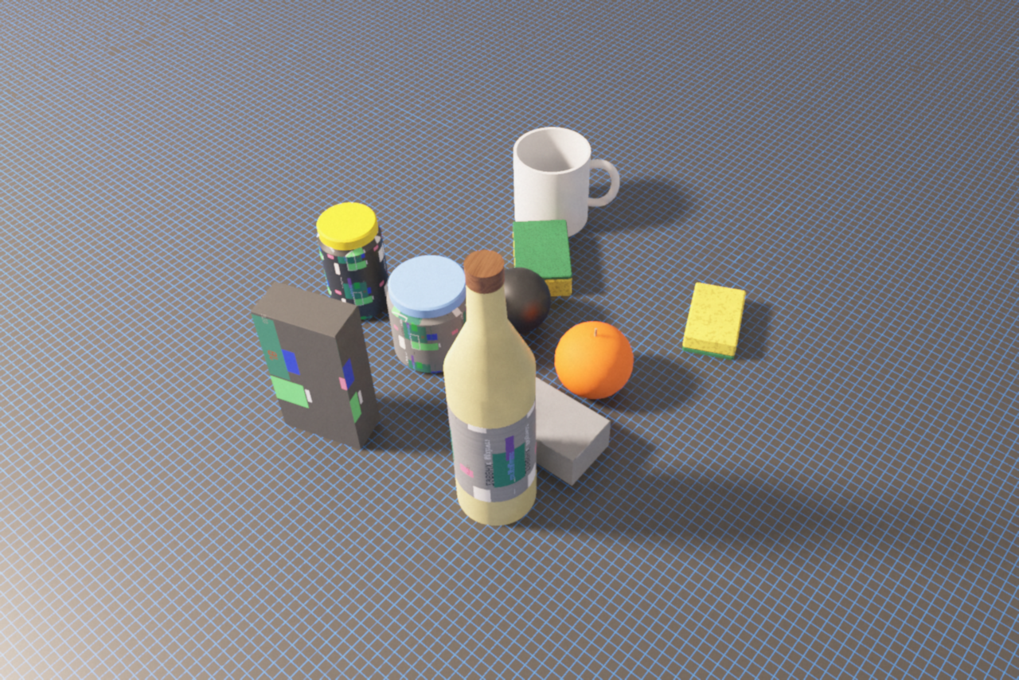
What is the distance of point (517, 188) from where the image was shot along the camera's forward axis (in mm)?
1162

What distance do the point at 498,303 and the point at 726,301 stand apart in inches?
16.46

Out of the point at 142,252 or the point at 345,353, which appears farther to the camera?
the point at 142,252

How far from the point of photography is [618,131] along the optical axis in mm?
1334

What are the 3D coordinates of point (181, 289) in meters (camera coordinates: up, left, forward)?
(0.059, 0.384, 1.143)

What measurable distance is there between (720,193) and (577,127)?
22.9cm

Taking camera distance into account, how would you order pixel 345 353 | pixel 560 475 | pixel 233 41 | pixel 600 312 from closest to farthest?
pixel 345 353
pixel 560 475
pixel 600 312
pixel 233 41

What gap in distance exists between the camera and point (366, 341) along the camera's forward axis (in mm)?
1080

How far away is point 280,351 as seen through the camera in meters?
0.908

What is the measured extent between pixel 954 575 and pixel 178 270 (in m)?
0.895

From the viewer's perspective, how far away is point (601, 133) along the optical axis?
4.370 feet

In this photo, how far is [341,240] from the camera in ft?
3.324

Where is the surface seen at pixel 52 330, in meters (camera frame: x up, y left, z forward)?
(0.010, 0.516, 1.102)

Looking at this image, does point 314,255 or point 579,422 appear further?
point 314,255

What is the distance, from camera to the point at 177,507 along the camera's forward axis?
0.939 m

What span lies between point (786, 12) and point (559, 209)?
0.649 m

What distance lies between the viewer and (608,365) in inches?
38.08
